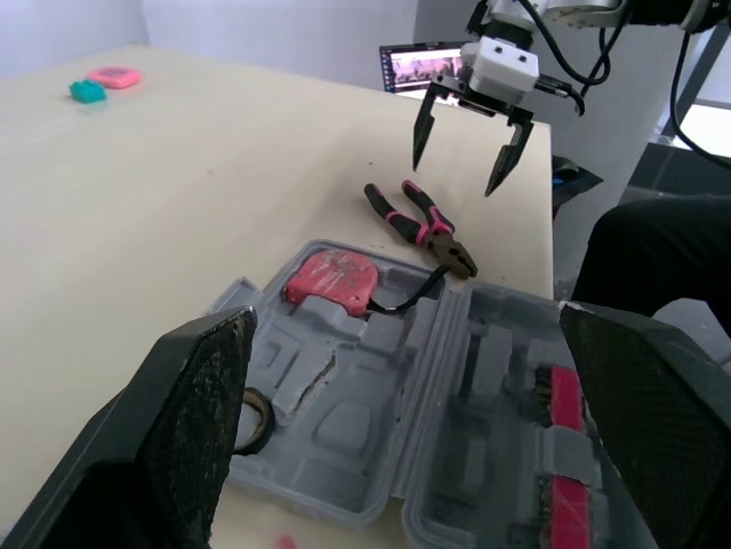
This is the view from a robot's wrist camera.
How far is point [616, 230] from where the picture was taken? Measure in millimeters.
817 mm

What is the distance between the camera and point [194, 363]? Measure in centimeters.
7.0 cm

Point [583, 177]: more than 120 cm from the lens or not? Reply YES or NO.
NO

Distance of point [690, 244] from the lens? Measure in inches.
30.5 in

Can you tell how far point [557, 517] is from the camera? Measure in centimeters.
20.4 cm

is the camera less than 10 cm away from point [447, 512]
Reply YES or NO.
NO

